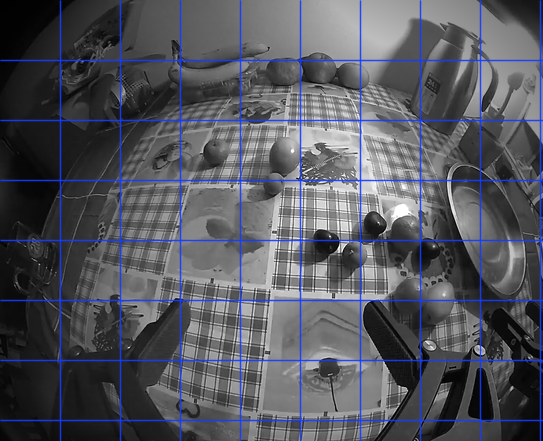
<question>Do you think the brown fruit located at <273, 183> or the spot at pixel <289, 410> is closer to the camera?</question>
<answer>the spot at pixel <289, 410></answer>
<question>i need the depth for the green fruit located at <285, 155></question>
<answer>about 22.8 cm</answer>
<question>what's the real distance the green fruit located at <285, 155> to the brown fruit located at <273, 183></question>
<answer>about 3.8 cm</answer>
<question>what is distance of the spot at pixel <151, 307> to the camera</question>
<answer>about 19.3 cm</answer>
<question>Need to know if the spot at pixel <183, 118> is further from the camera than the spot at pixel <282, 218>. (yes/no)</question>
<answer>yes</answer>
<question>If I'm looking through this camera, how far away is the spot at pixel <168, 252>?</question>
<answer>about 22.0 cm</answer>
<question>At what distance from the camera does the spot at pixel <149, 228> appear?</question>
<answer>about 23.5 cm</answer>
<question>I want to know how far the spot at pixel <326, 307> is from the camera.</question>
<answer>about 18.9 cm</answer>
